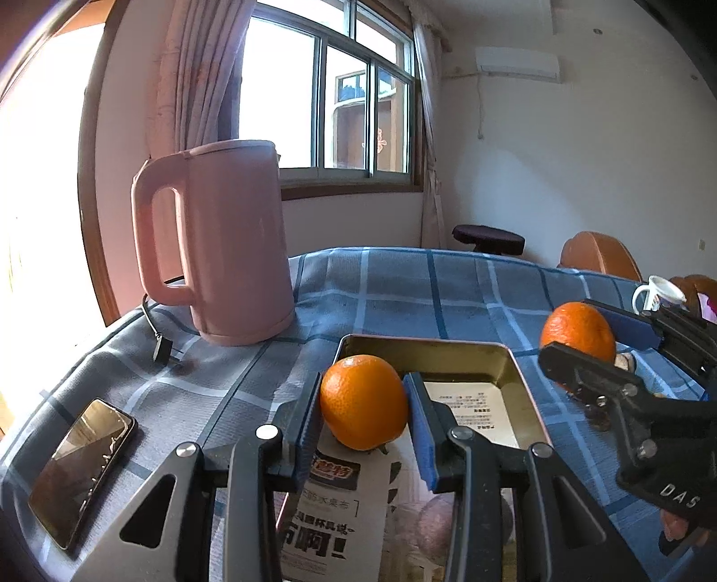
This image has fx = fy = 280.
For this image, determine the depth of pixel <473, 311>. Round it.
37 centimetres.

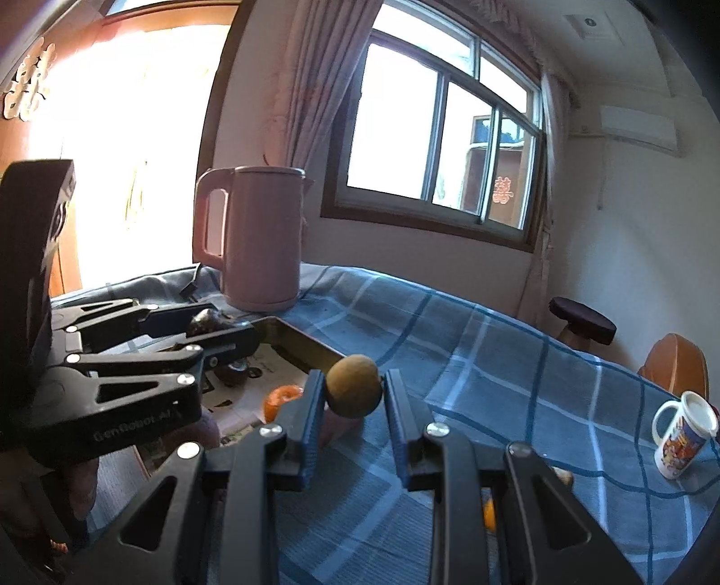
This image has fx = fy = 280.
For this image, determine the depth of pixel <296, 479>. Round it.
6 centimetres.

